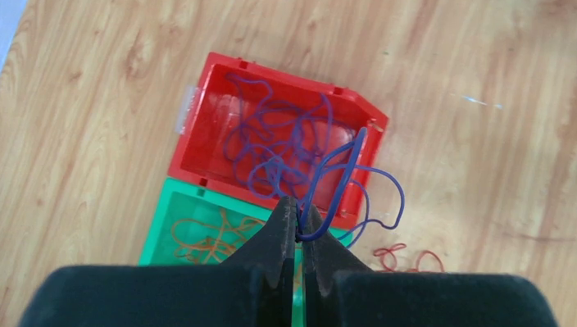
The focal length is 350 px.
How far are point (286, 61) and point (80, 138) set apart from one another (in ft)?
0.825

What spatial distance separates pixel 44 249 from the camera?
408 mm

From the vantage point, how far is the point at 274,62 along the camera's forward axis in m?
0.398

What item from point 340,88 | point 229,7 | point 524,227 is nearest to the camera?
point 340,88

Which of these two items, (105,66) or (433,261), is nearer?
(433,261)

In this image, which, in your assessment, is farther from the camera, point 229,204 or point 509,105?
point 509,105

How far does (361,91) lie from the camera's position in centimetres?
38.8

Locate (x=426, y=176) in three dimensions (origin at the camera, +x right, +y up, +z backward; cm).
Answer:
(15.0, -1.4, -37.7)

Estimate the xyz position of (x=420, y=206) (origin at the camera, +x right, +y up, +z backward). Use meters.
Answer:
(0.143, -0.046, -0.376)

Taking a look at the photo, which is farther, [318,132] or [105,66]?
[105,66]

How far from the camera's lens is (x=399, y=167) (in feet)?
1.247

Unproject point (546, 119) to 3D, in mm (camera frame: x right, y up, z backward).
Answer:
(279, 48, -370)

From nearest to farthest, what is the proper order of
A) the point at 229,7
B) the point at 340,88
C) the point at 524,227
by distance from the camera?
the point at 340,88
the point at 524,227
the point at 229,7

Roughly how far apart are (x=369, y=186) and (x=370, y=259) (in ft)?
0.257

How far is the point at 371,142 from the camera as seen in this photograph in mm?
347

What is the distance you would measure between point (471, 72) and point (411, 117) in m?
0.083

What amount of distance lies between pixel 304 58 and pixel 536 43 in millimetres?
256

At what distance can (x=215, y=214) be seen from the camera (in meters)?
0.380

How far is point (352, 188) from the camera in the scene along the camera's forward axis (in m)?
0.339

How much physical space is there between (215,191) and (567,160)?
36.9cm

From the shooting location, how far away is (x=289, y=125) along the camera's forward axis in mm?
389

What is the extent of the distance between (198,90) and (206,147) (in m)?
0.067

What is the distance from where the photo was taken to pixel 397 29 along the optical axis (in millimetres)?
389
